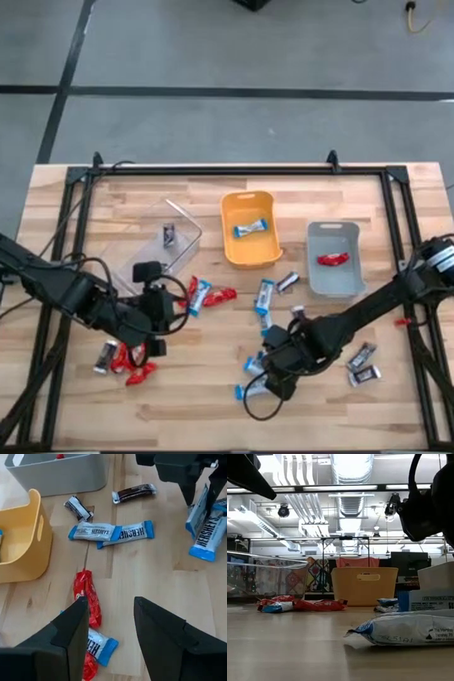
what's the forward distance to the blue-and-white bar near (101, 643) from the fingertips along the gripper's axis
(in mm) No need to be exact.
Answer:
111 mm.
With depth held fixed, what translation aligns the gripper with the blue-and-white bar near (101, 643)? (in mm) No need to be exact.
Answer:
1 mm left; 118 mm down.
